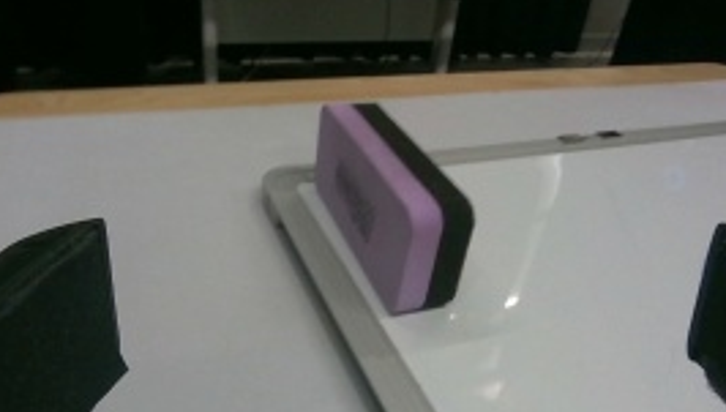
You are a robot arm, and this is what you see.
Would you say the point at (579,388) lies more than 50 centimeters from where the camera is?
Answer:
no
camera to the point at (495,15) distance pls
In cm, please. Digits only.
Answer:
239.5
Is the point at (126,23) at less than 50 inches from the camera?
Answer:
no
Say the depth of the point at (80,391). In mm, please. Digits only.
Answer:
76
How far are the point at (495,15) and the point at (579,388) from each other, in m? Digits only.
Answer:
2.369
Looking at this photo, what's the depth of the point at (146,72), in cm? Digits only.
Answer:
177.3
